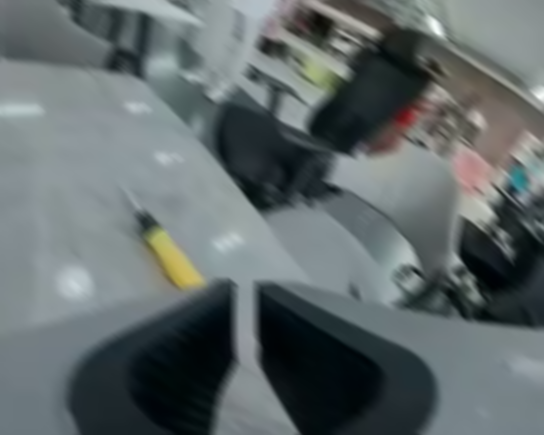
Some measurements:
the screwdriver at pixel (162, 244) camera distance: 244 millimeters
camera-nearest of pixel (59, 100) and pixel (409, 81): pixel (59, 100)
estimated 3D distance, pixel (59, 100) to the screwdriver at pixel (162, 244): 269 millimeters
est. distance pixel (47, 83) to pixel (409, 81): 1082 millimeters
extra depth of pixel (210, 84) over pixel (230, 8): 625 millimeters
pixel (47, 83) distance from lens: 309 millimeters
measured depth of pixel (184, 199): 313 millimeters
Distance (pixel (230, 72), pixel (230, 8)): 530 millimeters
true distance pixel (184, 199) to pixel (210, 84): 2473 millimeters
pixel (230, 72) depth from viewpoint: 2127 millimeters
